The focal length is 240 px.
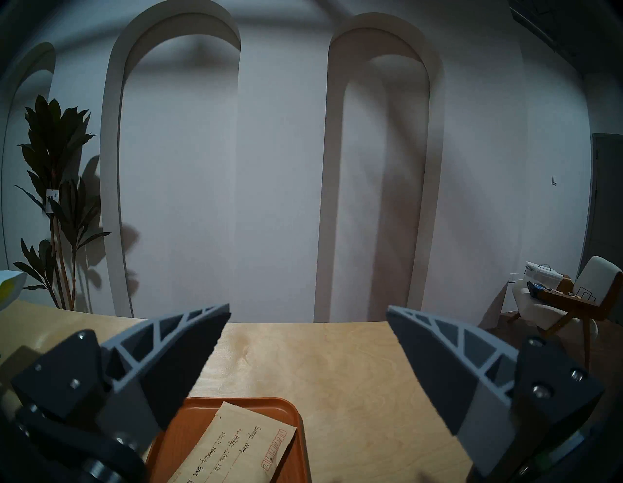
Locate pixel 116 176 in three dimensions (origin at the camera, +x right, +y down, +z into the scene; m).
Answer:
(-1.230, -0.404, 1.358)

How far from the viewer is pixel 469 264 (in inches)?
66.93

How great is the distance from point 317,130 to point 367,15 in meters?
0.865

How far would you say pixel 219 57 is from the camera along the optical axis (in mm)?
1334

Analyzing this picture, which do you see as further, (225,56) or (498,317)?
(498,317)

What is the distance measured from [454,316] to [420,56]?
202.8 centimetres

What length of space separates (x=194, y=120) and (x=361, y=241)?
1390mm

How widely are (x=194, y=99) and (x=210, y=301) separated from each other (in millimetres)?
1346

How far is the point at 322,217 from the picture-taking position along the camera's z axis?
65.27 inches

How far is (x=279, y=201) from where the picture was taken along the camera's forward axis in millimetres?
1406

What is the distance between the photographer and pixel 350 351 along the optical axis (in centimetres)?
42.6

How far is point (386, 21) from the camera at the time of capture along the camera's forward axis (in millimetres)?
1326

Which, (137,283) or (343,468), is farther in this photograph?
(137,283)

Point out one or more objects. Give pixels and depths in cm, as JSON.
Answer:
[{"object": "tan envelope", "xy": [237, 442], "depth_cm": 22.6}, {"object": "orange tray", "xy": [203, 410], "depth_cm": 27.8}]

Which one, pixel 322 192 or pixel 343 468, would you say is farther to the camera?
pixel 322 192

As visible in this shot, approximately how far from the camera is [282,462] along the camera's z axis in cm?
22.1

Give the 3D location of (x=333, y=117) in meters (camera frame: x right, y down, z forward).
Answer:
(0.170, -0.820, 1.545)

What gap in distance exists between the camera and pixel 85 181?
1165 millimetres
